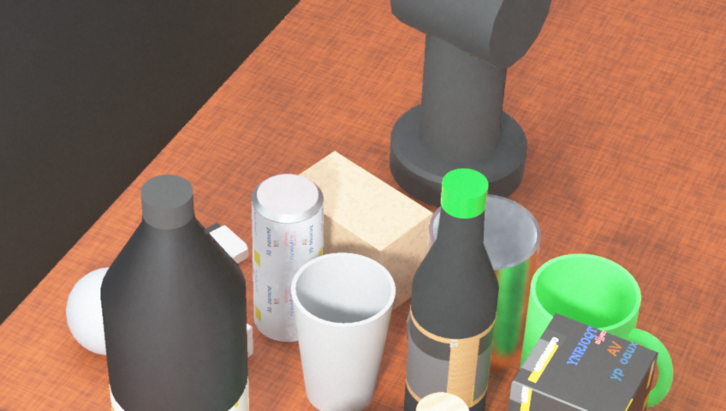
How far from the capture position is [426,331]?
3.776 feet

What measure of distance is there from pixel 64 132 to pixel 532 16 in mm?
638

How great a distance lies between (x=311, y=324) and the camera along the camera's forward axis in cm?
117.3

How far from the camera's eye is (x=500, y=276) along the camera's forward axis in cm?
120.8

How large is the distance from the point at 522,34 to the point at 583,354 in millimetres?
376

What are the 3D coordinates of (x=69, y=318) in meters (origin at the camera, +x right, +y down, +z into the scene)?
(-0.220, 0.085, 1.252)

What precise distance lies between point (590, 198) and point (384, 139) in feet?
0.624

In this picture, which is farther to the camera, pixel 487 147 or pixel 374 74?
pixel 374 74

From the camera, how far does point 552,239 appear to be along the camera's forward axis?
139.3 centimetres

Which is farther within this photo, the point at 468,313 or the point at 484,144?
the point at 484,144

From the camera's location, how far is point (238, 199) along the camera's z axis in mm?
1419

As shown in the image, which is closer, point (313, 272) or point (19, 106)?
point (313, 272)

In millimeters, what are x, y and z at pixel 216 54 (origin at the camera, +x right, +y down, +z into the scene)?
(-181, -186, 2054)

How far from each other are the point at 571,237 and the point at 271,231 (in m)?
0.301

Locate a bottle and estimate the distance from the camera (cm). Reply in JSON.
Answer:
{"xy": [454, 301], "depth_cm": 112.6}

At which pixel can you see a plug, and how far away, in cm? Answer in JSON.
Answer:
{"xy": [229, 241], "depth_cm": 136.0}

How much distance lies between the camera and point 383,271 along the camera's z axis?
120.5 cm

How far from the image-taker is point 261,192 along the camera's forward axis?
4.017ft

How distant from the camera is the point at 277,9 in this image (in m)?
2.183
